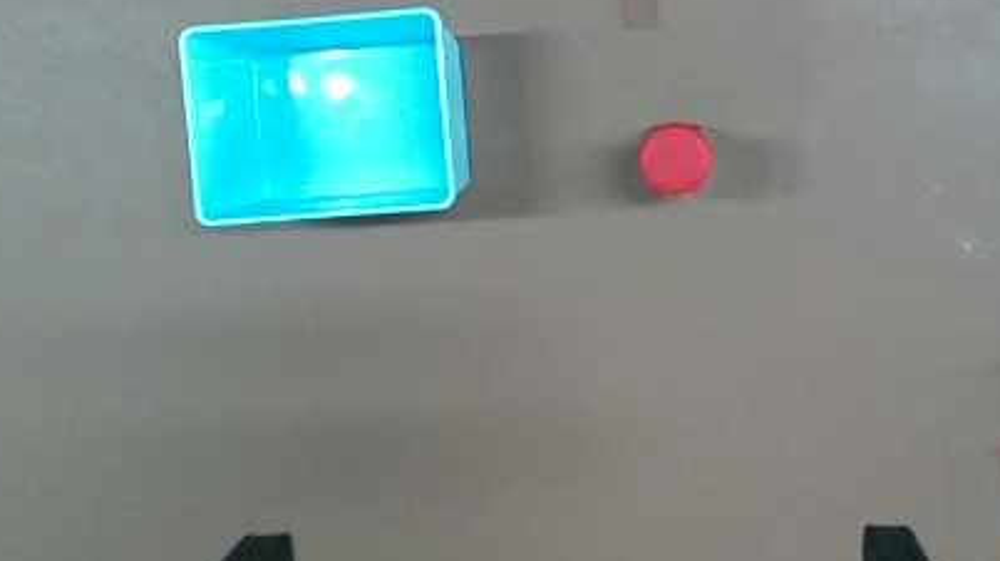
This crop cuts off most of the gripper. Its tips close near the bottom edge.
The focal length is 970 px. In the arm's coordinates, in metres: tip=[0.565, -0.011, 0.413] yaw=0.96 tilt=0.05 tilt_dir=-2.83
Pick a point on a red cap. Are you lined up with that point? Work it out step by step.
Red cap: pixel (673, 155)
Spot straight below the gripper: (660, 252)
Error right in the image ≈ 0.011 m
Error up in the image ≈ 0.060 m
Image right, in the arm's axes = (cos(yaw), sin(yaw)) = (cos(0.96), sin(0.96)) = (0.574, 0.819)
Image up, in the arm's axes = (-sin(yaw), cos(yaw)) = (-0.819, 0.574)
Move = error right × image right + error up × image up = 0.011 × (0.574, 0.819) + 0.060 × (-0.819, 0.574) = (-0.043, 0.043) m
Goal = tip + move = (0.565, -0.011) + (-0.043, 0.043) = (0.522, 0.032) m
Length of the move = √((-0.043)² + 0.043²) = 0.061 m
Lined up (within 0.02 m)? 0.061 ≥ 0.02, so no
